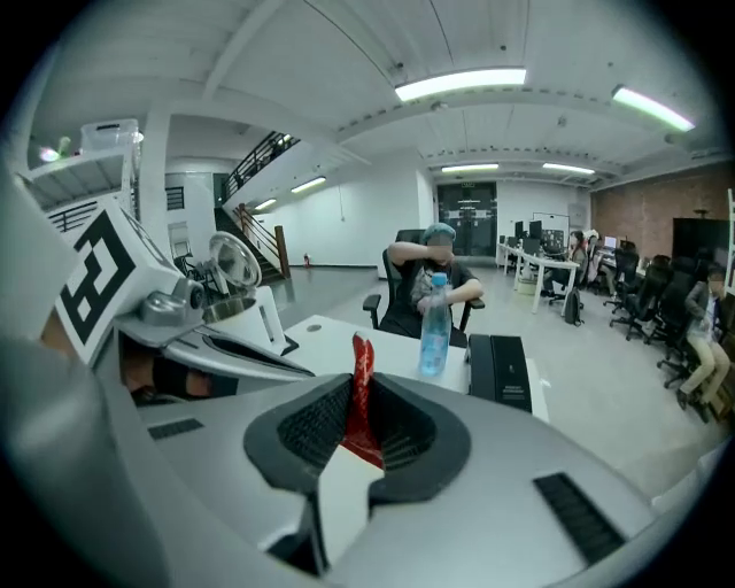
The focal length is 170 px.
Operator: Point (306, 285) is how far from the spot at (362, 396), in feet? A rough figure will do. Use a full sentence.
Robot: Measured point to point, the spot at (362, 396) and point (306, 285) are 12 feet apart.
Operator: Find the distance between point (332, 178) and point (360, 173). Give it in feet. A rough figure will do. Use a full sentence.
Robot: Point (332, 178) and point (360, 173) sit about 3 feet from each other.
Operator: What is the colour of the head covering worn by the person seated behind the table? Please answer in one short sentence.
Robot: The head covering is blue-green.
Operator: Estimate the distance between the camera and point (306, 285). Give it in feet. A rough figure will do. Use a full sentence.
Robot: The camera is separated from point (306, 285) by 11 feet.
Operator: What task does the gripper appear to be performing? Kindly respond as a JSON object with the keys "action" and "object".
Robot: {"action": "holding", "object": "thin item between the jaws"}
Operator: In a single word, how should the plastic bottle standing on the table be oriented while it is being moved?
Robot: Upright
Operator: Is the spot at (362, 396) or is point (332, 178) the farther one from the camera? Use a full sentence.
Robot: Measured from the camera, the farther of the spot at (362, 396) and point (332, 178) is point (332, 178).
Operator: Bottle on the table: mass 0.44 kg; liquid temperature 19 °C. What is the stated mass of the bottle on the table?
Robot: 0.44 kg
